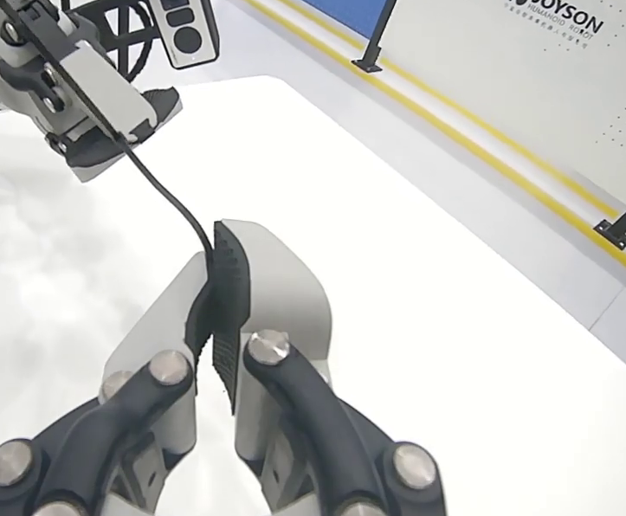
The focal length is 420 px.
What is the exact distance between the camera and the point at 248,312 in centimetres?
9.4

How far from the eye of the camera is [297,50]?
186.8 centimetres

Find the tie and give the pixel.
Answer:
(160, 185)

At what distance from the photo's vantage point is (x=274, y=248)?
0.106 metres

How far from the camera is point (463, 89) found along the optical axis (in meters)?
1.704

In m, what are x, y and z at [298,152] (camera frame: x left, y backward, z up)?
(0.019, -0.525, 0.129)

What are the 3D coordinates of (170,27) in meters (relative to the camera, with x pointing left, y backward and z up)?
(0.085, -0.232, 0.138)

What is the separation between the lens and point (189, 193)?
424mm

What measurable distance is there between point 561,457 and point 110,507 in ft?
1.354

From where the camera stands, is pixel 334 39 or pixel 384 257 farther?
pixel 334 39

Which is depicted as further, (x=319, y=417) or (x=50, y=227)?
(x=50, y=227)

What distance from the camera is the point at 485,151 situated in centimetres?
171.3

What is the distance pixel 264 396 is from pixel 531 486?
13.96 inches

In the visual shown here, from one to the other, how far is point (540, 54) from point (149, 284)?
1.638m

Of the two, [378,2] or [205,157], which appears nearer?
[205,157]

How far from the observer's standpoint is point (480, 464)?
35.2cm

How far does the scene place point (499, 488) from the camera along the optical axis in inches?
13.59

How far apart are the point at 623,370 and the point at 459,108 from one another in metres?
1.516
